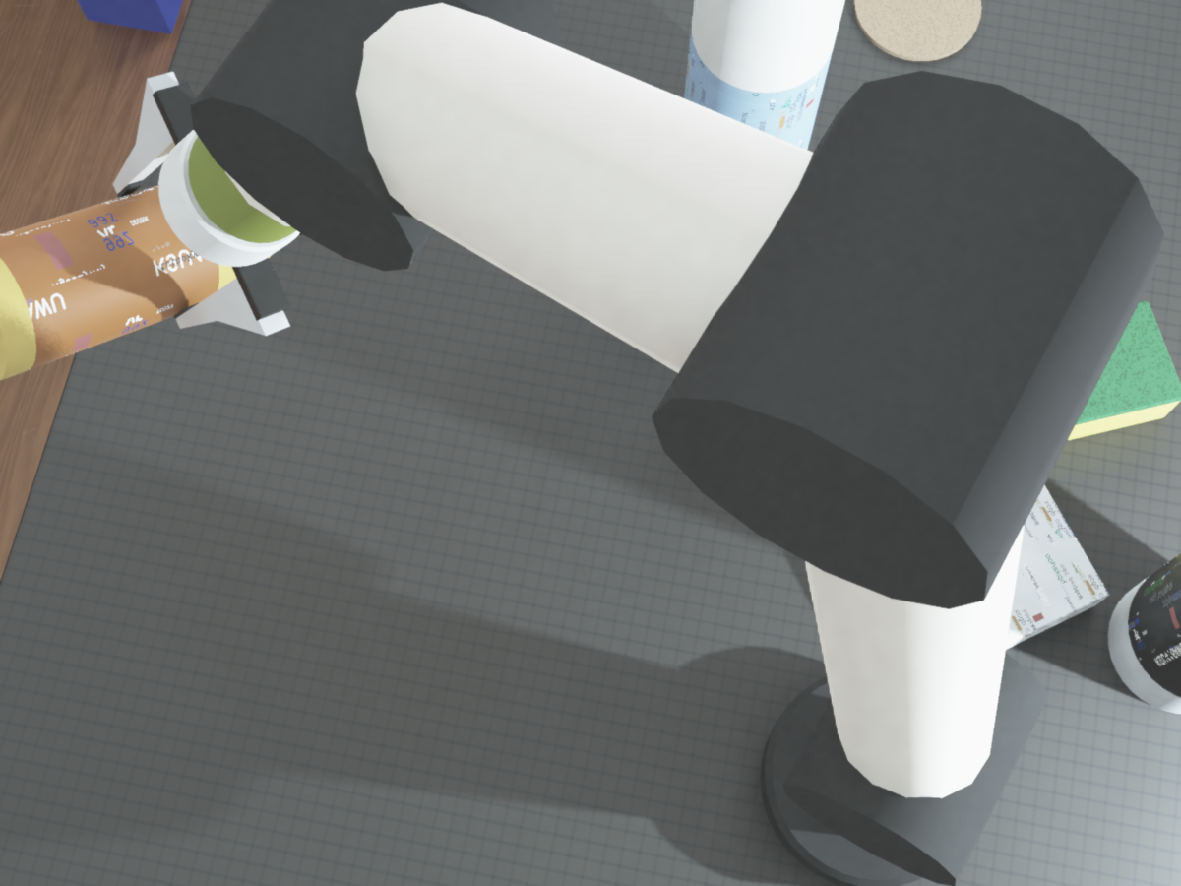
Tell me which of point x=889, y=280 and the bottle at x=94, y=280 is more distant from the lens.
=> the bottle at x=94, y=280
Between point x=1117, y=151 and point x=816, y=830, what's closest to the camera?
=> point x=816, y=830
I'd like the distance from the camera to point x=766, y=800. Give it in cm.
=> 94.6 centimetres
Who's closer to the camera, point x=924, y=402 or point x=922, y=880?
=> point x=924, y=402
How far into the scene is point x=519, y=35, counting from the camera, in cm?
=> 53.0 centimetres
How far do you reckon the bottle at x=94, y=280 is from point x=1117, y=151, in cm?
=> 72.3 centimetres
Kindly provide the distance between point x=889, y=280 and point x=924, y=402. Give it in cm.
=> 3.2 centimetres
